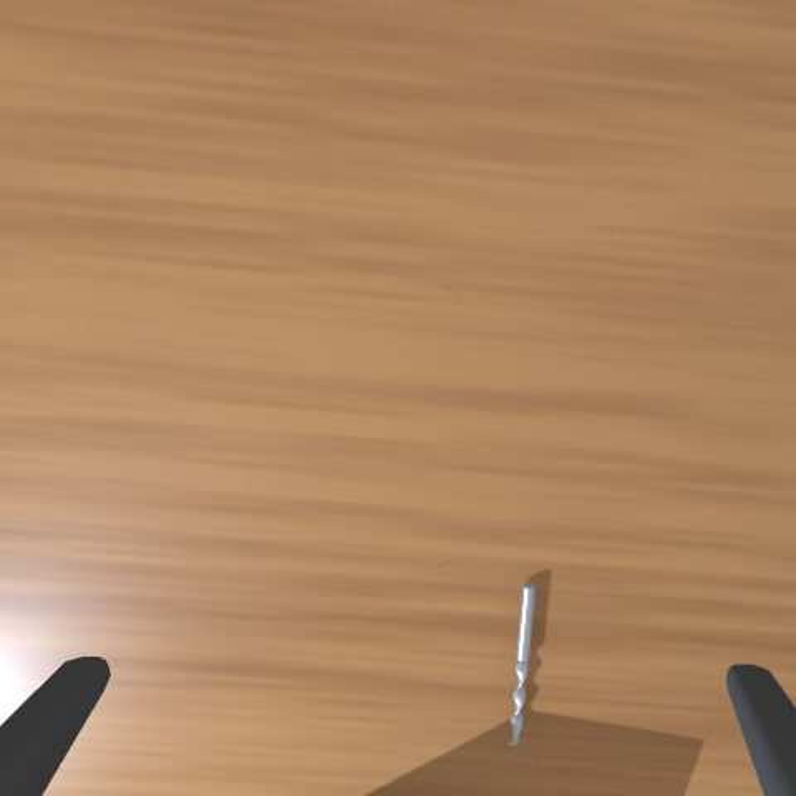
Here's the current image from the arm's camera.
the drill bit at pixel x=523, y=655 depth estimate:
0.21 m
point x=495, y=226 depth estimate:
0.18 m
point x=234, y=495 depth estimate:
0.20 m
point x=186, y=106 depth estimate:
0.17 m
